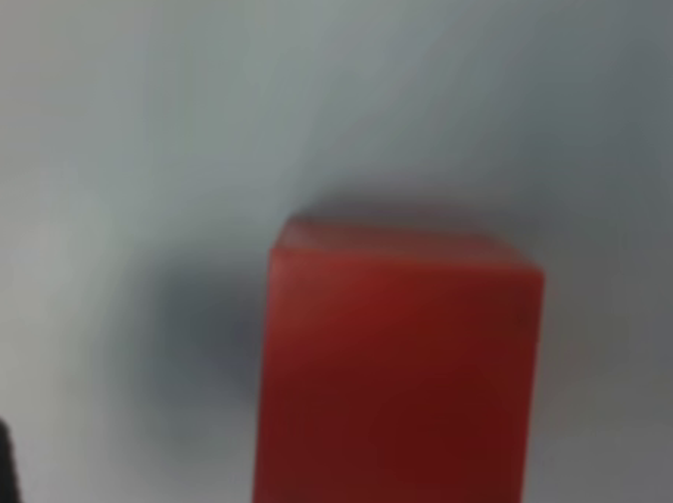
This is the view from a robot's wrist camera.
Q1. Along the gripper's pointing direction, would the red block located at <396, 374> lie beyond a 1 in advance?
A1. no

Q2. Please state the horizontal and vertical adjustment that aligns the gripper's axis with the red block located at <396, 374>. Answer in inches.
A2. right 0.3, up 0.1

